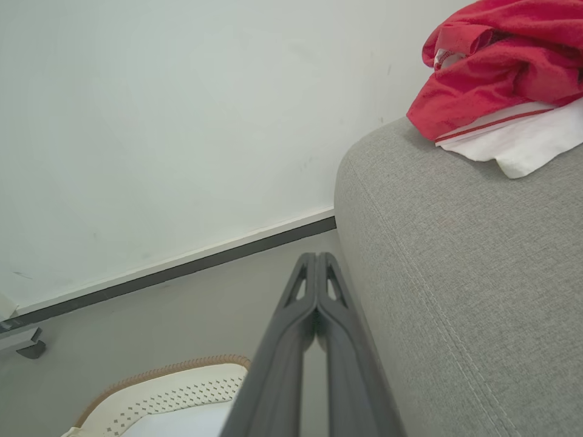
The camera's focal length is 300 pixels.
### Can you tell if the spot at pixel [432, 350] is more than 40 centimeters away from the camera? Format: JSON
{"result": false}

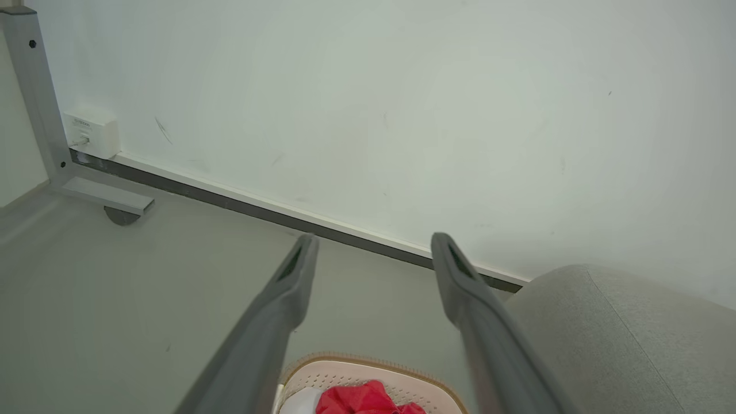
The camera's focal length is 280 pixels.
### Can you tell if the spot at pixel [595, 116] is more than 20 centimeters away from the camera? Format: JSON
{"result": true}

